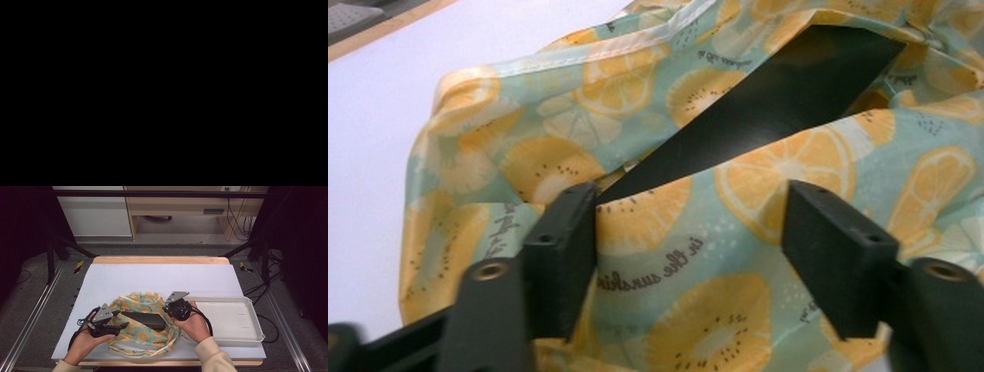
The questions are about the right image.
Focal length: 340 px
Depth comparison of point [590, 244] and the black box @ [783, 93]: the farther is the black box @ [783, 93].
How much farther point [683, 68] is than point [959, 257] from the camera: 4.9 cm.
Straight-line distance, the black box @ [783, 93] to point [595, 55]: 9.1 cm.
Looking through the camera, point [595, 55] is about 14.1 cm away.
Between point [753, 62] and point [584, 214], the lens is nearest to point [584, 214].
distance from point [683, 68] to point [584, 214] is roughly 11.7 cm
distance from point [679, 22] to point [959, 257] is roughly 15.2 cm
